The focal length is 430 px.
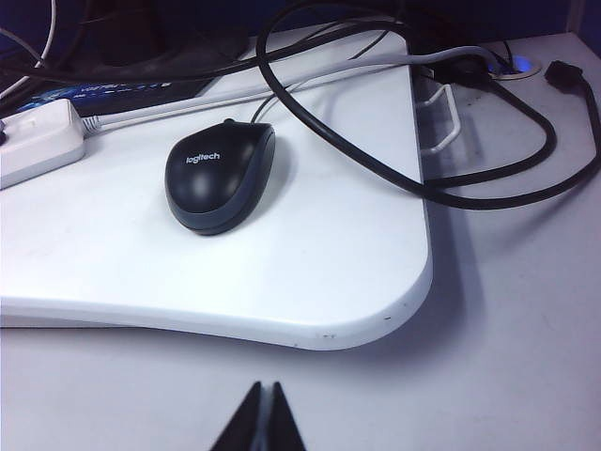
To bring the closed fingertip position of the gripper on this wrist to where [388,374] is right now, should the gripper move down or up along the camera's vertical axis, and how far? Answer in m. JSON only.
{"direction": "down", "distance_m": 0.039}

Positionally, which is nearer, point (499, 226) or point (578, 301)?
point (578, 301)

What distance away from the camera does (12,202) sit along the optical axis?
12.80 inches

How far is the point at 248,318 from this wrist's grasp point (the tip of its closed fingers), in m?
0.094

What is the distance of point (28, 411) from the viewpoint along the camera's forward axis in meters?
0.232

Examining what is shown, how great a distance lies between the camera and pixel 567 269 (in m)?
0.249

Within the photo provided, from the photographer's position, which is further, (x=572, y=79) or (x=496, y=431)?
(x=572, y=79)

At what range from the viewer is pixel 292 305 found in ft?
0.619

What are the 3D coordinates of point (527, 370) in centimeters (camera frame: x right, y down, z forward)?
(10.7, 7.1, 20.7)

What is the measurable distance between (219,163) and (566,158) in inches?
10.40

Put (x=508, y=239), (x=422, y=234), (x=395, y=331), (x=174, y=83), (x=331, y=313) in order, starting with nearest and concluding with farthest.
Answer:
(x=331, y=313)
(x=422, y=234)
(x=395, y=331)
(x=508, y=239)
(x=174, y=83)

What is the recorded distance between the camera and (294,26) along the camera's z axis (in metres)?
0.549

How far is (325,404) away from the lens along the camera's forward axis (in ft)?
0.688

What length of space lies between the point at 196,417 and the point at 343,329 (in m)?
0.095

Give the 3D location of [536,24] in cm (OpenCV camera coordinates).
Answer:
(27.3, -23.6, 50.7)

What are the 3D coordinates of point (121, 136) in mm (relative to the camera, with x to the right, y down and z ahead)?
(-169, -80, 393)

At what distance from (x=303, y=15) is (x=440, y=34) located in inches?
6.70

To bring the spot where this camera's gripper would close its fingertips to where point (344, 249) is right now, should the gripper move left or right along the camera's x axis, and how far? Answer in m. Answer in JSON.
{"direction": "right", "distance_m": 0.028}

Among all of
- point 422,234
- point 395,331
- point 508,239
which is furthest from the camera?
point 508,239

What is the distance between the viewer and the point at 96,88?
18.41 inches

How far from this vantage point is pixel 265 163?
26.5 centimetres

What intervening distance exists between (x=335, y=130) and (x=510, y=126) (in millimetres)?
170

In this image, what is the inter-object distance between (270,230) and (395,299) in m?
0.082

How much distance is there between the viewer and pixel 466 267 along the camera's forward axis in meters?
0.263

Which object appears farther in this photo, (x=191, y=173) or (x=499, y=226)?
(x=499, y=226)

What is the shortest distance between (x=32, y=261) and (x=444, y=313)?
0.244 metres

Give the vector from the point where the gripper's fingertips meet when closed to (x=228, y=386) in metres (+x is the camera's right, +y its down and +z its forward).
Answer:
(-0.032, 0.048, 0.129)
